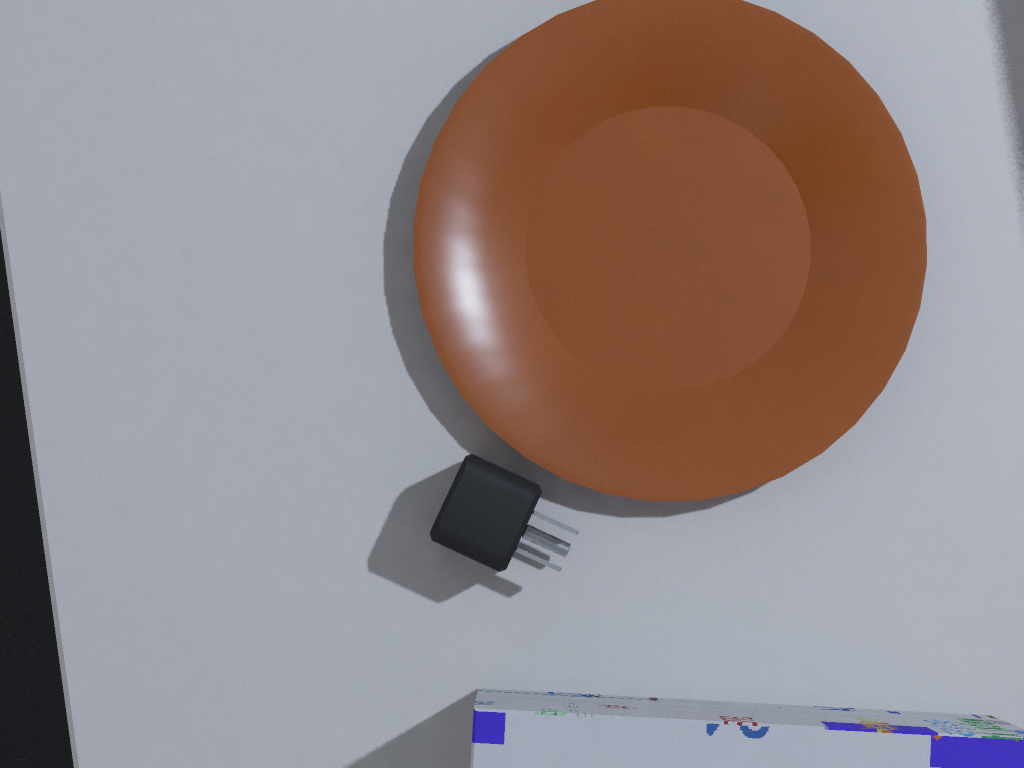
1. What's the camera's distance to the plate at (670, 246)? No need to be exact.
36 inches
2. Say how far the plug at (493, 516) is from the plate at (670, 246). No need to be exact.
4 inches
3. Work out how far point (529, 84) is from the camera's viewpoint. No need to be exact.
35 inches
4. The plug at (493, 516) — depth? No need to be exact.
34 inches
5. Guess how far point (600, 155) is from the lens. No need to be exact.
36 inches
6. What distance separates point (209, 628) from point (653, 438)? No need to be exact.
6 inches
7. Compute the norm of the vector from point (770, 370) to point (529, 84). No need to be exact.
5 inches
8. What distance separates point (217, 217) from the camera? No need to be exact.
36 inches
